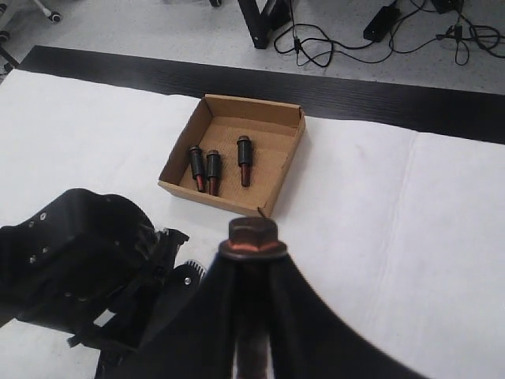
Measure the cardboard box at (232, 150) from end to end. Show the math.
Physical size ≈ 15.9 cm
Endpoints: (211, 205), (253, 99)
Apparent size = √((253 - 211)² + (205 - 99)²) = 114 px
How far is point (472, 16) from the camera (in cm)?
145.5
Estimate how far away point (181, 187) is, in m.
0.50
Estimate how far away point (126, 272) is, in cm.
26.1
